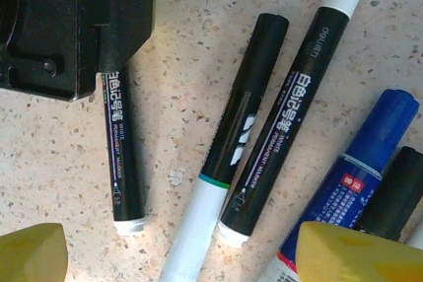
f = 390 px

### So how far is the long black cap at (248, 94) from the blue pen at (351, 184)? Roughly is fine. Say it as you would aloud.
Fifty-six millimetres.

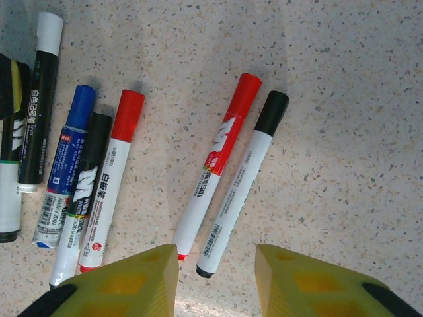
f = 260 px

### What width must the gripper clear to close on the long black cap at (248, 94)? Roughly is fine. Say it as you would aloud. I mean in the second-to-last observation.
Fourteen millimetres.

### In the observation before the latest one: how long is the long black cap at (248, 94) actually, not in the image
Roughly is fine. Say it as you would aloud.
Seventy-nine millimetres.

